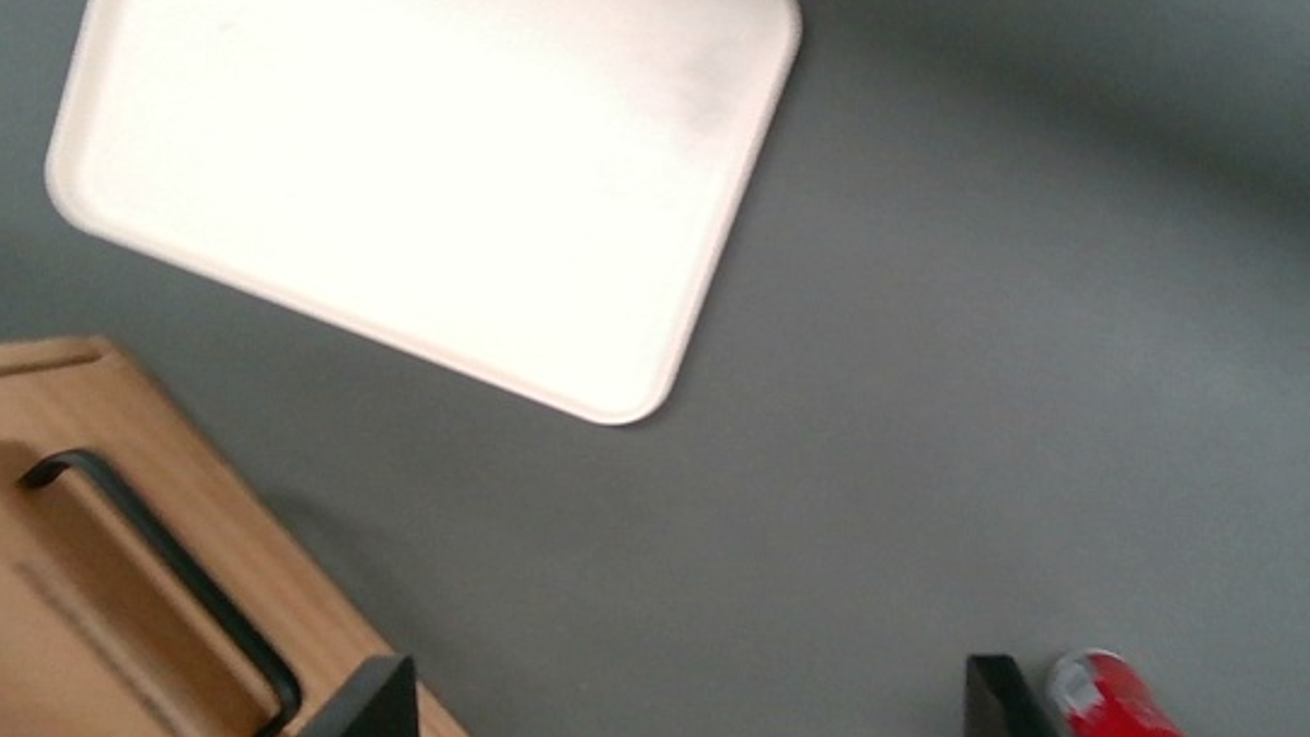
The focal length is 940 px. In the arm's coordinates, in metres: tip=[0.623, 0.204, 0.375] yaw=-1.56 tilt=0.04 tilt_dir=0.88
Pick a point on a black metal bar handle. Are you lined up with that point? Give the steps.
Black metal bar handle: at (90, 462)
Spot straight below the gripper: (749, 378)
Offset right in the image ≈ -0.301 m
Offset up in the image ≈ -0.018 m
Image right, in the arm's axes = (cos(yaw), sin(yaw)) = (cos(-1.56), sin(-1.56)) = (0.011, -1.000)
Image up, in the arm's axes = (-sin(yaw), cos(yaw)) = (1.000, 0.011)
Move = offset right × image right + offset up × image up = -0.301 × (0.011, -1.000) + (-0.018) × (1.000, 0.011) = (-0.021, 0.301) m
New position = tip + move = (0.623, 0.204) + (-0.021, 0.301) = (0.602, 0.505) m
Distance to move = √((-0.021)² + 0.301²) = 0.302 m
Lined up (within 0.02 m)? 0.302 ≥ 0.02, so no
